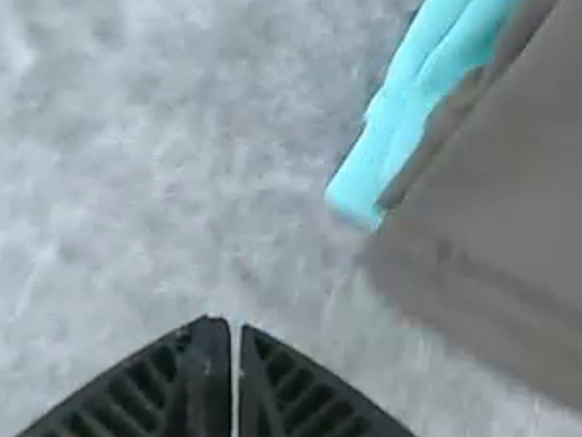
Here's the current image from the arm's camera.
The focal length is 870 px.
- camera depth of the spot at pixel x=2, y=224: 21.1 centimeters.
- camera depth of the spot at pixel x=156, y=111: 19.6 centimeters.
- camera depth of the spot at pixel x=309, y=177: 20.3 centimeters.
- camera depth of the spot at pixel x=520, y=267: 15.9 centimeters.
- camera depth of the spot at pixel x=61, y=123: 19.8 centimeters.
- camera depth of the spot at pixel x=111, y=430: 10.9 centimeters.
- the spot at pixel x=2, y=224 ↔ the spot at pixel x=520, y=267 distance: 12.3 centimeters.
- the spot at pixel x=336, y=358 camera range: 22.8 centimeters.
